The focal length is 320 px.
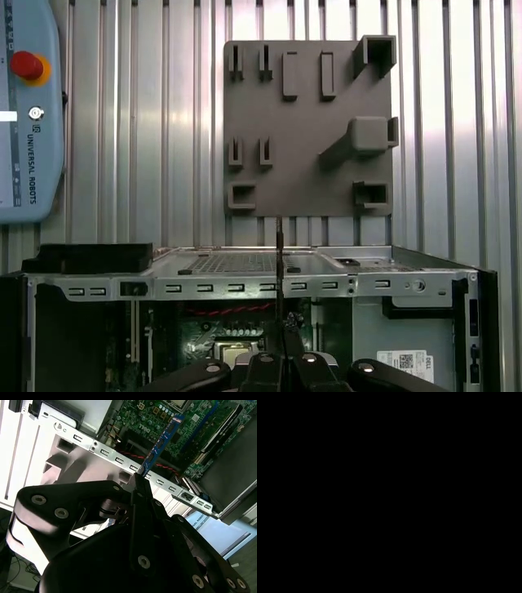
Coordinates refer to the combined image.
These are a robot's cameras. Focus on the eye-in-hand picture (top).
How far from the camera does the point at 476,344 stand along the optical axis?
0.762ft

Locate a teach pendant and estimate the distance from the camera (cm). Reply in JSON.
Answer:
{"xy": [28, 114], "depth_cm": 36.3}

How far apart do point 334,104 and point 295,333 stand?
319 mm

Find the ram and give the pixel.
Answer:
(279, 270)

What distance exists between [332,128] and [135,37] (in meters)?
0.273

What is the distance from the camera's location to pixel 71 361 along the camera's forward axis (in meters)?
0.296

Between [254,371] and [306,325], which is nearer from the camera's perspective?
[254,371]

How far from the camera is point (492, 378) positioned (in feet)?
0.752

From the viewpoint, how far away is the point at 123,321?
377 millimetres

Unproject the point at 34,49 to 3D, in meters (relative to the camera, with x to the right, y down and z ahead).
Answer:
(-0.260, -0.171, 0.365)

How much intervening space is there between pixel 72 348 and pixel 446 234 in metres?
0.430

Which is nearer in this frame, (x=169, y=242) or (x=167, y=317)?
(x=167, y=317)

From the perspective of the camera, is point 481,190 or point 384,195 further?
point 481,190

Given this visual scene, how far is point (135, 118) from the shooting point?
0.400m

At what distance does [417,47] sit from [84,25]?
425 millimetres

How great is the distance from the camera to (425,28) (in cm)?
40.9

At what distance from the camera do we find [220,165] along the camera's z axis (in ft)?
1.312

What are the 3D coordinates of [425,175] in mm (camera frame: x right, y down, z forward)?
(206, -31, 401)

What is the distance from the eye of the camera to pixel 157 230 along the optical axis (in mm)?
397
